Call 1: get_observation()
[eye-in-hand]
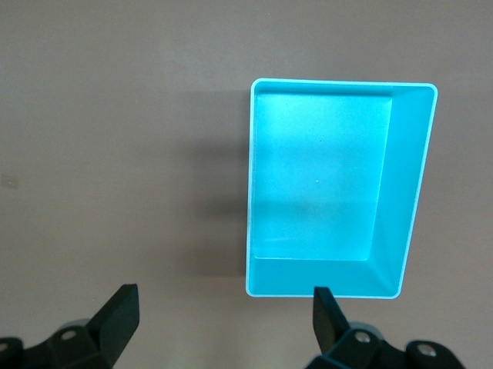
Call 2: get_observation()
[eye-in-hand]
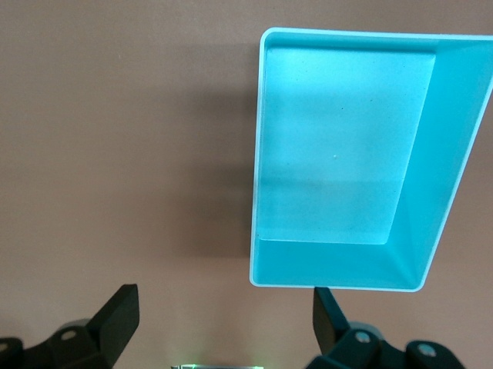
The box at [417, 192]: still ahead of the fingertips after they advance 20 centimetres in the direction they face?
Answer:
Yes
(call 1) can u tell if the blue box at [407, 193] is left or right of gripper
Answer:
Right
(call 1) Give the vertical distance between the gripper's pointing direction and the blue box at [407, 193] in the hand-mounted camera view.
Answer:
1.7 centimetres up
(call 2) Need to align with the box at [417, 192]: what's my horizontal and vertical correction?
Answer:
25.3 centimetres to the right / 2.0 centimetres up
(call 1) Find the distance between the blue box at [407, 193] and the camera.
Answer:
Approx. 43.7 centimetres
